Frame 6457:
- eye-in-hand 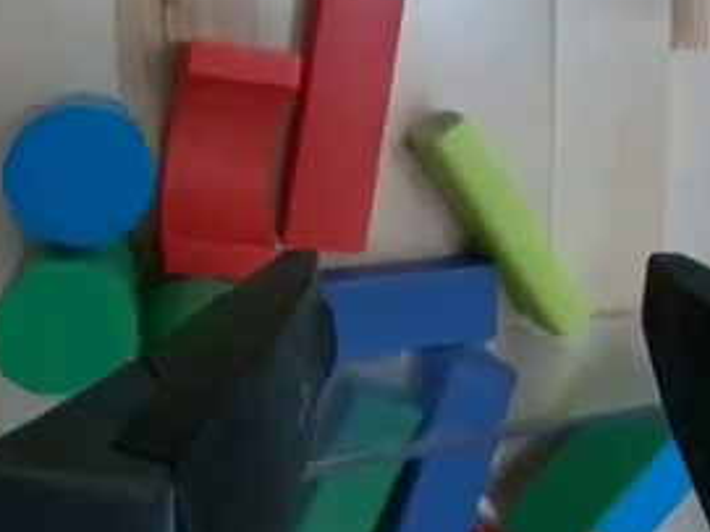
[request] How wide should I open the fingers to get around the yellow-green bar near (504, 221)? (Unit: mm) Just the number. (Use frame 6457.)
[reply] 20
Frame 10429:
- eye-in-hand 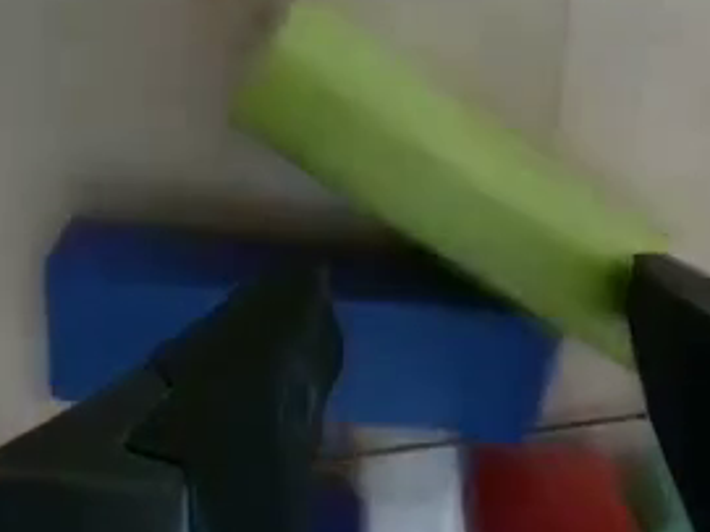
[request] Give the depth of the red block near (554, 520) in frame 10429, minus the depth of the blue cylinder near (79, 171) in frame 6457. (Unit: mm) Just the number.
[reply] -37
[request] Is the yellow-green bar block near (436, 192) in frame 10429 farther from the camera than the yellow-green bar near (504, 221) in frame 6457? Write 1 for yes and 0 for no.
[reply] 0
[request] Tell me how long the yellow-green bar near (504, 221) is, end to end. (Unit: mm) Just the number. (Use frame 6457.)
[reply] 80
